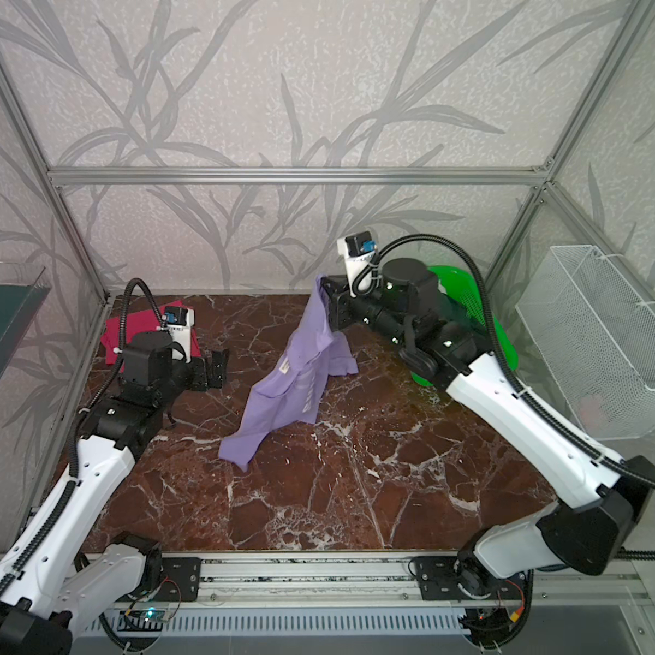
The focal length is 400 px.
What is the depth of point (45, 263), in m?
1.008
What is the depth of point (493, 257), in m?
1.184
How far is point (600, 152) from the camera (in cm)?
84.8
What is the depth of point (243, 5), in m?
0.742
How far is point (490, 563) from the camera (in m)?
0.622
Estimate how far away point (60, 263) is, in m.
1.065
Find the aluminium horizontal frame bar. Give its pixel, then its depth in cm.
(54, 175), 96.1 cm
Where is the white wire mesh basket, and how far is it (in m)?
(612, 381), 0.791 m
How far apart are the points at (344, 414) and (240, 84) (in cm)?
77.2
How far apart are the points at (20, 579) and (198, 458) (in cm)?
52.4
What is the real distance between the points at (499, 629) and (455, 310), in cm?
67.1
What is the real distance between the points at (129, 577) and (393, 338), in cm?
53.4
